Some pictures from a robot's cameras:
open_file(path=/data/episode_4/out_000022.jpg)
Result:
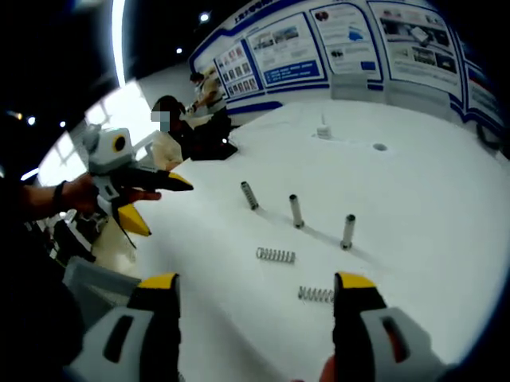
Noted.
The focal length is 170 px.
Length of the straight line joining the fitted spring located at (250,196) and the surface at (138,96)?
Around 4.562 meters.
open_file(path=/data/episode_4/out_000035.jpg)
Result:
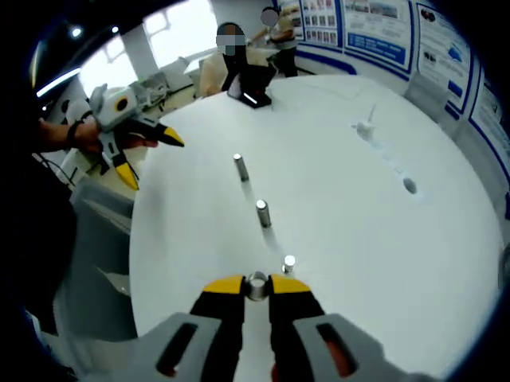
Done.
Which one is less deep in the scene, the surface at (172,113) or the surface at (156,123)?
The surface at (156,123).
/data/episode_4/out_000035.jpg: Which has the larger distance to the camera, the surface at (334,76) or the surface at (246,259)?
The surface at (334,76).
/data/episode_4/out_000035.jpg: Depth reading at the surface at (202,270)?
Around 0.223 meters.
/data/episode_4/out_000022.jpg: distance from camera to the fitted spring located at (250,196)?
Around 0.291 meters.
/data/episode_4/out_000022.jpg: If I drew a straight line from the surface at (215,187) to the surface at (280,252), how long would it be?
Around 0.262 meters.
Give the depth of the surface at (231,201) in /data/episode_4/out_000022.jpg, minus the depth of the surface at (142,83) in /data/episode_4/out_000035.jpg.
-2.342 meters.
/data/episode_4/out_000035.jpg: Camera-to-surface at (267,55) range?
Around 1.397 meters.
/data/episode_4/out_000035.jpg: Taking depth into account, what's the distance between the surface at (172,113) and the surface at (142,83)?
Around 4.071 meters.
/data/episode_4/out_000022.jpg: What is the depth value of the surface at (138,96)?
Around 2.763 meters.
